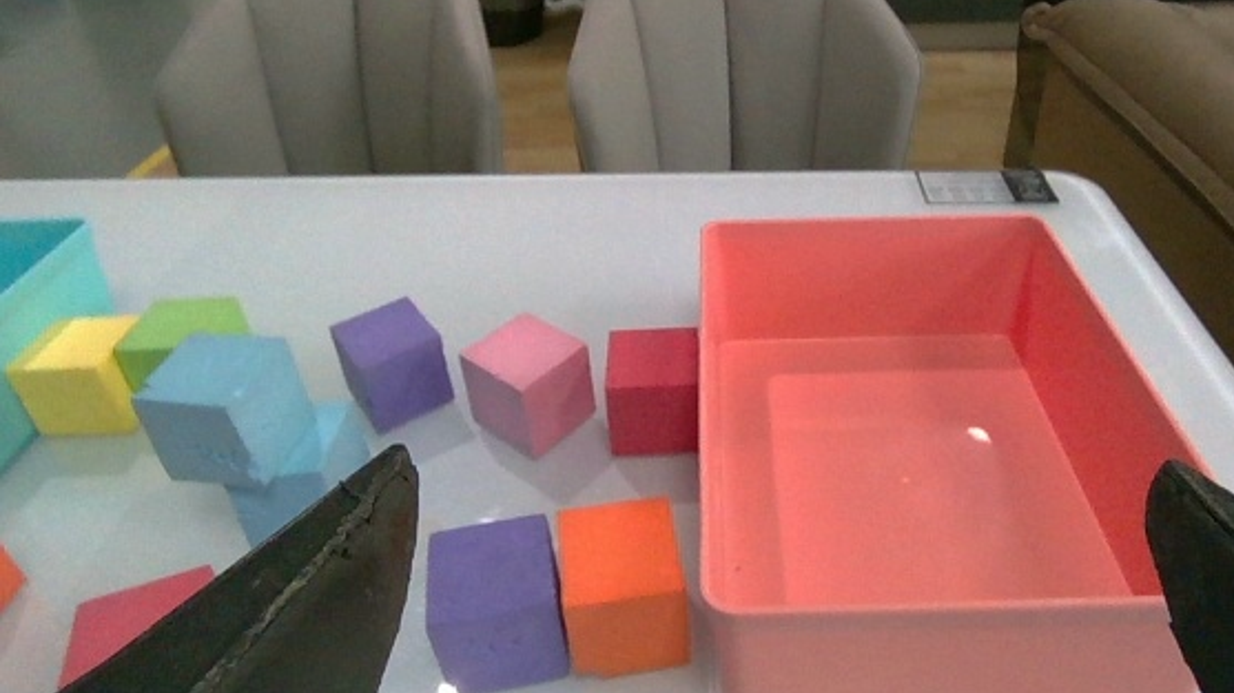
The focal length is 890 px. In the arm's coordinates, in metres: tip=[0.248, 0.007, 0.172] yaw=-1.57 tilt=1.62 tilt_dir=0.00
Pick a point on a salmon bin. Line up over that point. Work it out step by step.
Salmon bin: pixel (942, 663)
Going straight down, the gripper lands: below the picture
Error right in the picture ~ 0.088 m
Error up in the picture ~ 0.191 m
Picture right, in the arm's axes = (cos(yaw), sin(yaw)) = (cos(-1.57), sin(-1.57)) = (0.001, -1.000)
Picture up, in the arm's axes = (-sin(yaw), cos(yaw)) = (1.000, 0.001)
Move = error right * picture right + error up * picture up = 0.088 * (0.001, -1.000) + 0.191 * (1.000, 0.001) = (0.191, -0.088) m
Target = tip + move = (0.248, 0.007) + (0.191, -0.088) = (0.439, -0.081) m
Distance to move = sqrt(0.191**2 + (-0.088)**2) = 0.210 m
Lined up already (within 0.02 m)? 0.210 >= 0.02, so no
